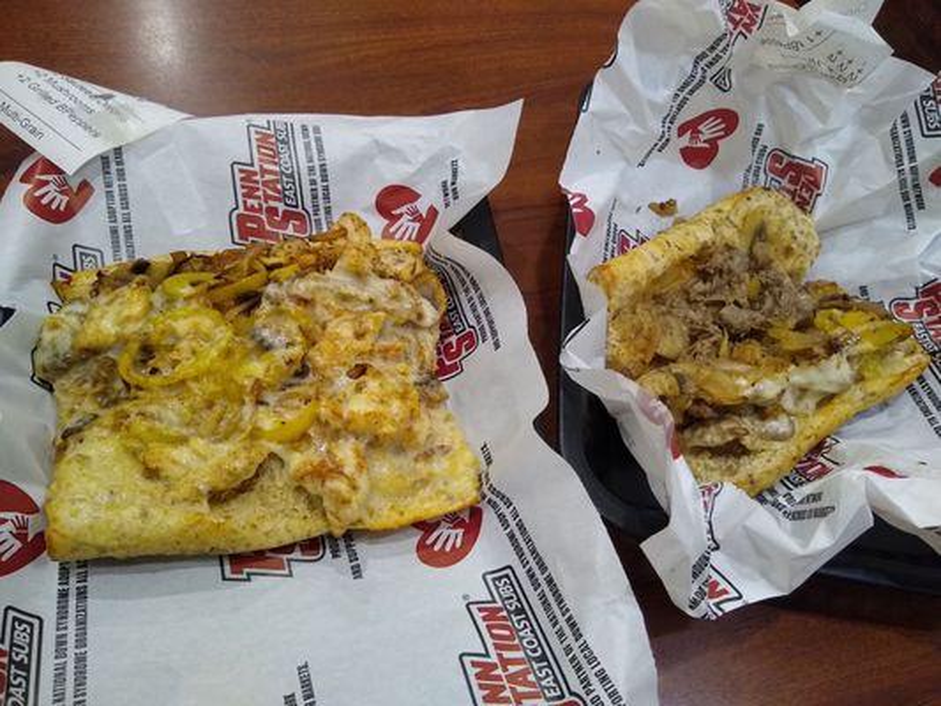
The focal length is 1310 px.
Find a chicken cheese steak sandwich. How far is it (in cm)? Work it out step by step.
Location: (248, 399)
Edges: (57, 431), (431, 371)
Size in pixels = √((431 − 57)² + (431 − 371)²) = 379 px
True size ≈ 15.5 cm
Depth = focal length × true size / size in pixels = 1310 × 15.5 / 379 = 53.6 cm
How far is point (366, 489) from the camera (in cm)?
52.8
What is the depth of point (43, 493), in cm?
52.0
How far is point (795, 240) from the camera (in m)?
0.626
